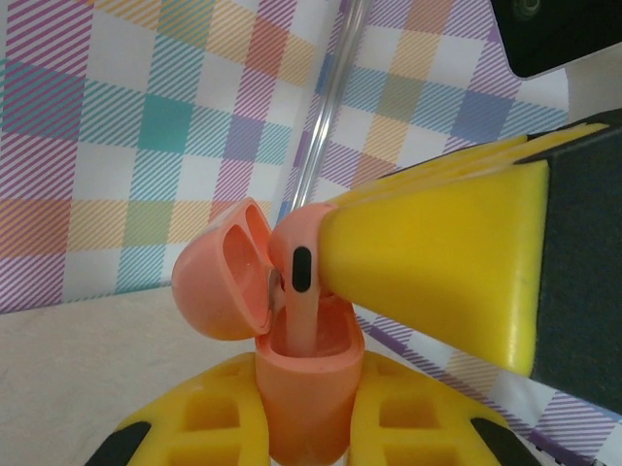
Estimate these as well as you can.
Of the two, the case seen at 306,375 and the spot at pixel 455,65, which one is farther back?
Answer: the spot at pixel 455,65
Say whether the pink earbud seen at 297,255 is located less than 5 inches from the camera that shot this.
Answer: yes
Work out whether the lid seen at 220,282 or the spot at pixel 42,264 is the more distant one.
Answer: the spot at pixel 42,264
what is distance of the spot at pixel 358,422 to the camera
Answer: roughly 2.4 inches
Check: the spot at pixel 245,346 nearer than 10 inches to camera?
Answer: no
